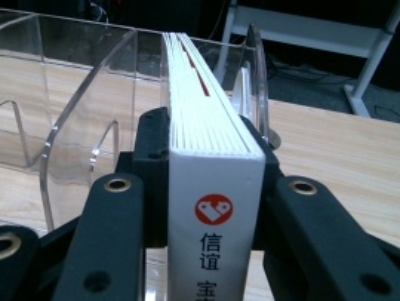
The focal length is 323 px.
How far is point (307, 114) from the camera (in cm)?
38.8
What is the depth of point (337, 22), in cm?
152.5
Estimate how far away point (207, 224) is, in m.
0.07
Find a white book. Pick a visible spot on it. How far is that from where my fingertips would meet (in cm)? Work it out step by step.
Where the fingertips would meet: pixel (190, 144), depth ≈ 11.2 cm
White book: pixel (213, 163), depth ≈ 6.9 cm
Forward = object depth − fingertip depth = 6.9 − 11.2 = -4.3 cm
Right of the fingertips ≈ 0.2 cm
Down from the fingertips ≈ 0.2 cm
Distance = √(forward² + right² + down²) = √((-4.3)² + 0.2² + 0.2²) = 4.3 cm
